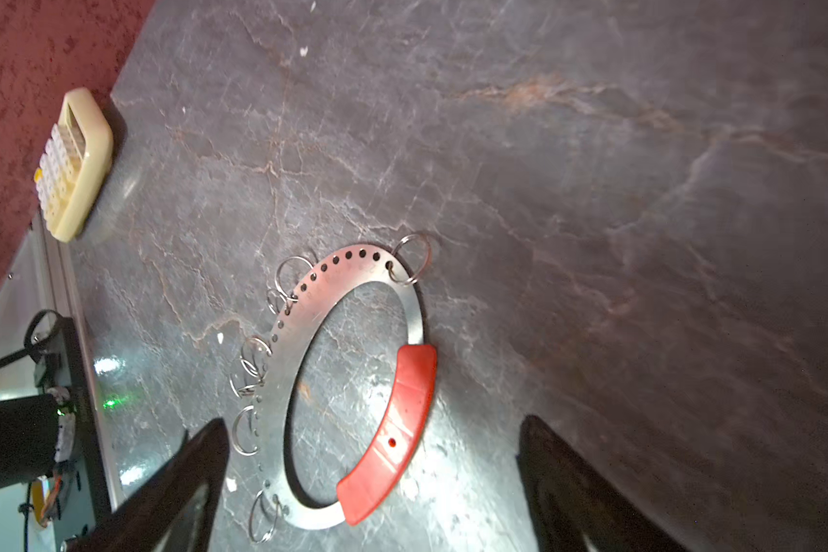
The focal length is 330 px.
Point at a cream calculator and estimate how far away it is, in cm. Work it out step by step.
Pixel: (74, 166)
Edges: (49, 231), (98, 105)
Apparent span = sqrt((98 - 49)**2 + (231 - 105)**2) = 135 px
Physical span ~ 13.2 cm
Distance = focal length * physical span / apparent span = 330 * 13.2 / 135 = 32.3 cm
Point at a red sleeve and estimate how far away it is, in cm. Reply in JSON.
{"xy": [392, 433], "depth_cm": 14.0}
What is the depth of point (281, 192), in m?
0.204
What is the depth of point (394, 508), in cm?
14.0
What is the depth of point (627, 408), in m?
0.106
